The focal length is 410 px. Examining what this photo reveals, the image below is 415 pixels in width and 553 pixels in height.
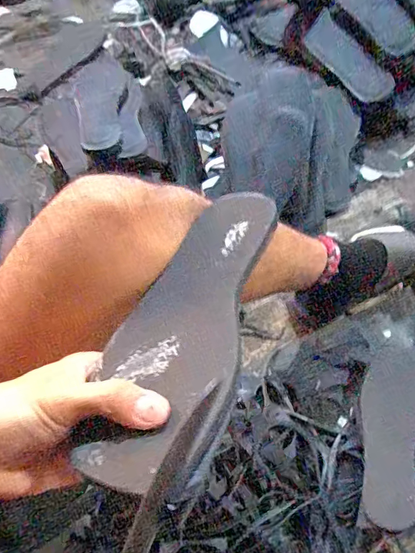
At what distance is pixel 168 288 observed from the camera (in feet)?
0.946

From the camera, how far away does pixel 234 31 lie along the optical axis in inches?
37.55

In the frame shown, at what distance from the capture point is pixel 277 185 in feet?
2.429

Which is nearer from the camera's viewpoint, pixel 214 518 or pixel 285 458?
pixel 214 518

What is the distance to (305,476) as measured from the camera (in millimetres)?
506

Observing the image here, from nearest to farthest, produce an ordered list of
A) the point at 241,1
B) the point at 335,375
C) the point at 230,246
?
the point at 230,246 < the point at 335,375 < the point at 241,1

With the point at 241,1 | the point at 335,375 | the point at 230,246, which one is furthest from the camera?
the point at 241,1

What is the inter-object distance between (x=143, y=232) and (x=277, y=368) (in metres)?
0.382

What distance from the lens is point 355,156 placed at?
775 mm

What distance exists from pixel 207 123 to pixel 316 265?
505 mm

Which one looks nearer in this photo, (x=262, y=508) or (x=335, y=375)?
(x=262, y=508)

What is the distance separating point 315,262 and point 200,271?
25.7 centimetres

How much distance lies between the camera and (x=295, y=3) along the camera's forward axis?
890mm

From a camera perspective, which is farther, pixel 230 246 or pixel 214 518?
pixel 214 518

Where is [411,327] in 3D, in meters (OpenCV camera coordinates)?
(0.314, 0.080, 0.618)

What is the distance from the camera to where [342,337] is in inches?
24.59

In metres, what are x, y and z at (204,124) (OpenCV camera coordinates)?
(-0.003, -0.308, 0.901)

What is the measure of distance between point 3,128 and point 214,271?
864mm

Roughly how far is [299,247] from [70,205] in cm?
27.9

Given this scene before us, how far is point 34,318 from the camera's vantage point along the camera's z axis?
296mm

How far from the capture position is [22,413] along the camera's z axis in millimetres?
212

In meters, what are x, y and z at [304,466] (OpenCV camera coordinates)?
(0.128, 0.251, 0.513)

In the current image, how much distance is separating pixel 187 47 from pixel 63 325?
0.853 metres
